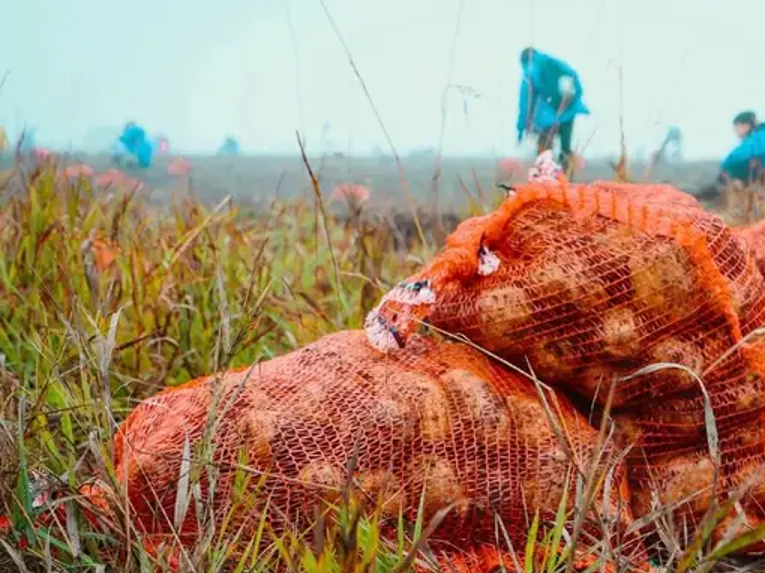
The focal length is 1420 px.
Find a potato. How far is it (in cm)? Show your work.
Location: (680, 485)
Edge pixels: (633, 504), (711, 471)
Apparent size = sqrt((711 - 633)^2 + (504 - 471)^2) = 85 px
Real size: about 9.3 cm
Depth = focal length * real size / apparent size = 1420 * 9.3 / 85 = 155.4 cm
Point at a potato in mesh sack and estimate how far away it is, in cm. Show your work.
Location: (381, 438)
Edge pixels: (120, 429), (620, 470)
Apparent size = sqrt((620 - 120)^2 + (470 - 429)^2) = 502 px
Real size: about 52.0 cm
Depth = focal length * real size / apparent size = 1420 * 52.0 / 502 = 147.1 cm
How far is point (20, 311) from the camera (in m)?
1.929
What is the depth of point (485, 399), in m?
1.496
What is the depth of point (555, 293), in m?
1.520
